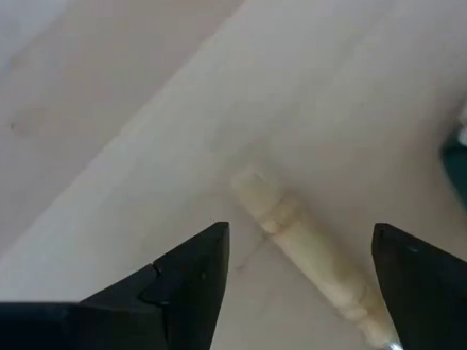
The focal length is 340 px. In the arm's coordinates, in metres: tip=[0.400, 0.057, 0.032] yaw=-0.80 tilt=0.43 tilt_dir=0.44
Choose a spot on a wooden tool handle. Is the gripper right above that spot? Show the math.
Wooden tool handle: pixel (297, 233)
Going straight down, the gripper lands at: (282, 228)
Offset right in the image ~ 0.006 m
Offset up in the image ~ -0.002 m
Image right, in the arm's axes = (cos(yaw), sin(yaw)) = (cos(-0.80), sin(-0.80)) = (0.697, -0.717)
Image up, in the arm's axes = (-sin(yaw), cos(yaw)) = (0.717, 0.697)
Move = offset right * image right + offset up * image up = 0.006 * (0.697, -0.717) + (-0.002) * (0.717, 0.697) = (0.003, -0.006) m
Goal = tip + move = (0.400, 0.057) + (0.003, -0.006) = (0.403, 0.051) m
Length of the move = sqrt(0.003**2 + (-0.006)**2) = 0.007 m
Lined up (within 0.02 m)? 0.007 < 0.02, so yes
